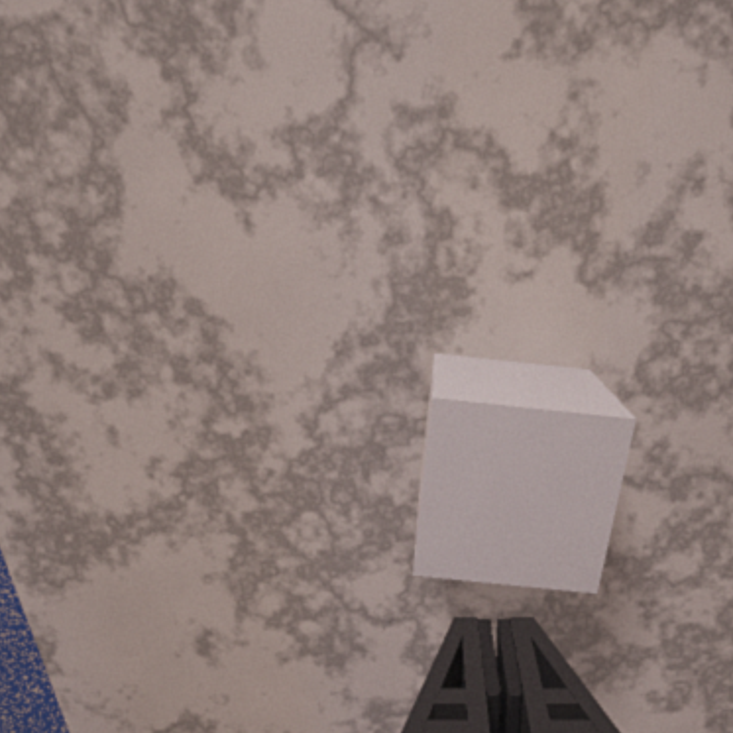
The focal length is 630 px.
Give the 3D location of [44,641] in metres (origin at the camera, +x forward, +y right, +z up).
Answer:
(0.273, -0.137, -0.118)

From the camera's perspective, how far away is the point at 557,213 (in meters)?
0.209

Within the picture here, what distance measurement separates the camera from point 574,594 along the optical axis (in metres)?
0.241

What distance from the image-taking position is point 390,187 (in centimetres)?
21.3

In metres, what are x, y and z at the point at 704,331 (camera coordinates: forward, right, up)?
(0.211, 0.119, 0.012)

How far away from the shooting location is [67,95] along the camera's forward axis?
0.718ft

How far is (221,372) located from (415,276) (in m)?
0.079

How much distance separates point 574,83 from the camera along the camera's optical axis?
20.0cm

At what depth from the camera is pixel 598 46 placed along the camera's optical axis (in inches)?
7.74

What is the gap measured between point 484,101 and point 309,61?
56 millimetres

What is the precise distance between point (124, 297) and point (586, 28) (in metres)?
0.174

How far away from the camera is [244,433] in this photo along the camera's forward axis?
240mm

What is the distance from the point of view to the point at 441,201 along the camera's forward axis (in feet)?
0.697
